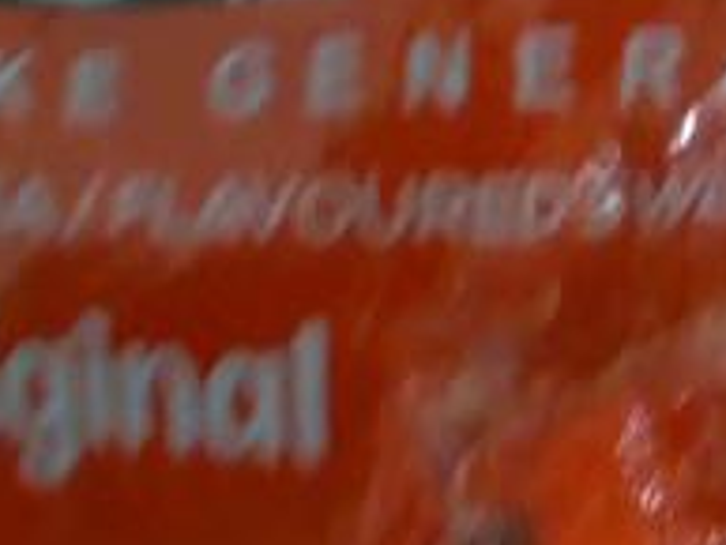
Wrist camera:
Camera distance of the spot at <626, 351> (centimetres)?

About 6.8 centimetres.

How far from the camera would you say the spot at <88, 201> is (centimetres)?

It's roughly 6.2 centimetres from the lens.

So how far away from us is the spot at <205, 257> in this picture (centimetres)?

It's about 6.1 centimetres away.

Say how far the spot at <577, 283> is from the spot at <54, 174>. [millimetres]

About 27 millimetres apart.

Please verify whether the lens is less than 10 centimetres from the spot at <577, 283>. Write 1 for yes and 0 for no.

1

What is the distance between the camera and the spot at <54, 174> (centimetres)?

The depth is 6.2 centimetres.

